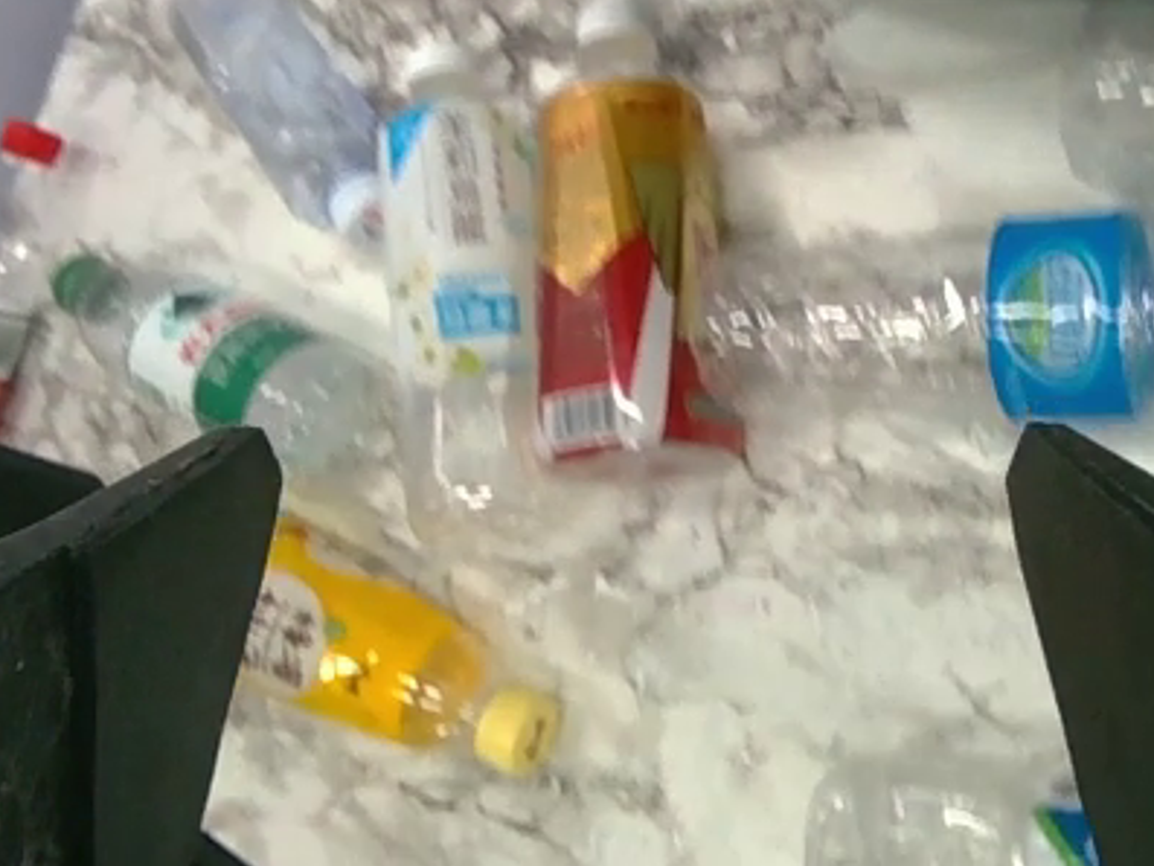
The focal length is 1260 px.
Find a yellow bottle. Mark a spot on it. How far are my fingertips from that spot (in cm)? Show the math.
Where the fingertips would meet: at (634, 449), depth ≈ 14.9 cm
Yellow bottle: at (361, 649), depth ≈ 47.5 cm
Forward = object depth - fingertip depth = 47.5 - 14.9 = 32.6 cm
Right of the fingertips ≈ -11.8 cm
Down from the fingertips ≈ 11.6 cm
Distance = √(forward² + right² + down²) = √(32.6² + (-11.8)² + 11.6²) = 36.6 cm
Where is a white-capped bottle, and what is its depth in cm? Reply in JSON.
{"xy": [454, 140], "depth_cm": 50.2}
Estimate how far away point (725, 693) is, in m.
0.45
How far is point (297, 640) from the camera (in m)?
0.48
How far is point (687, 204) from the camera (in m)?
0.45
